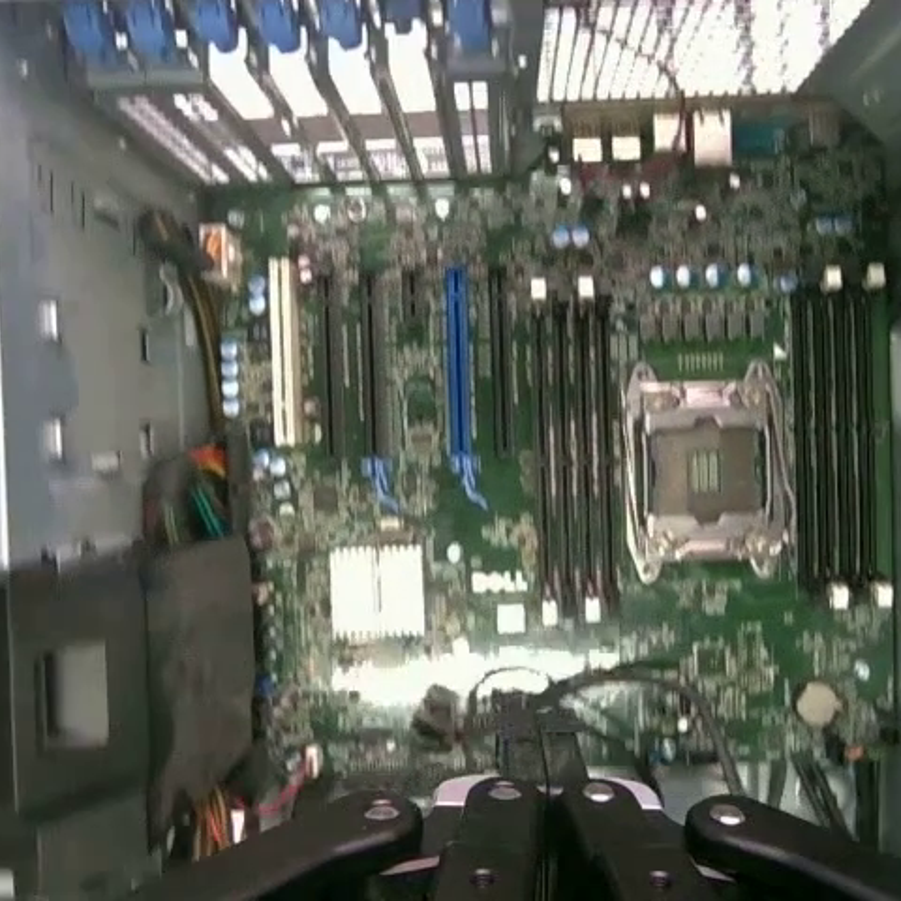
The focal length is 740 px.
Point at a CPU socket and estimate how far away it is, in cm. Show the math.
Pixel: (710, 496)
Edge pixels: (704, 381), (712, 559)
Size in the image = sqrt((712 - 704)^2 + (559 - 381)^2) = 178 px
True size ≈ 8.5 cm
Depth = focal length * true size / size in the image = 740 * 8.5 / 178 = 35.3 cm
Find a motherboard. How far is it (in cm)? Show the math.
Pixel: (564, 412)
Edge pixels: (254, 472), (889, 430)
Size in the image = sqrt((889 - 254)^2 + (472 - 430)^2) = 636 px
True size ≈ 30.6 cm
Depth = focal length * true size / size in the image = 740 * 30.6 / 636 = 35.6 cm
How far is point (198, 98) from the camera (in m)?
0.264
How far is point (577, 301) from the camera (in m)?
0.350
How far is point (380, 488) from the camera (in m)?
0.346
